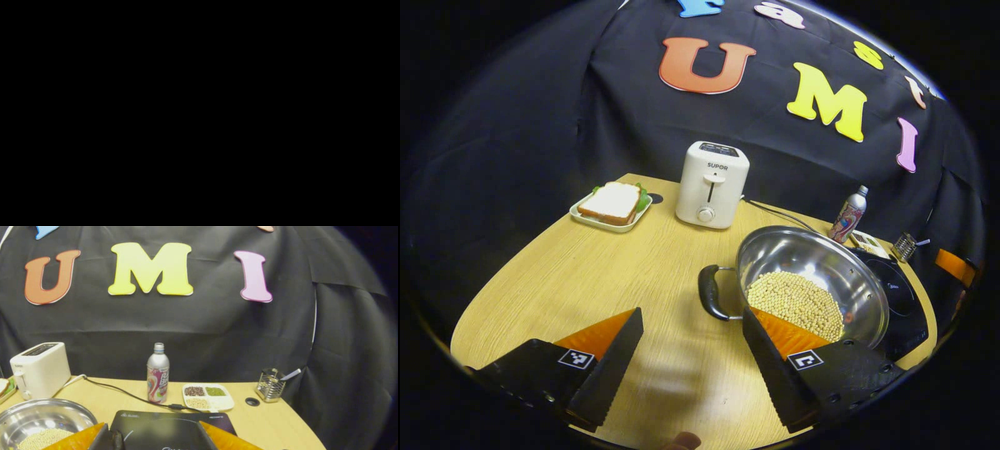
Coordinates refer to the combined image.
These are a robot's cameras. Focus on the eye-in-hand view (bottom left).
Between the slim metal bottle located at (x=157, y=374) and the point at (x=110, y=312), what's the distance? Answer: 0.412 metres
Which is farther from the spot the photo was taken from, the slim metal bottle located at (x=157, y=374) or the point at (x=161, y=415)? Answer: the slim metal bottle located at (x=157, y=374)
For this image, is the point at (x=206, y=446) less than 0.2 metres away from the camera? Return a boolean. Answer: true
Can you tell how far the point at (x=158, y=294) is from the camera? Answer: 0.674 metres
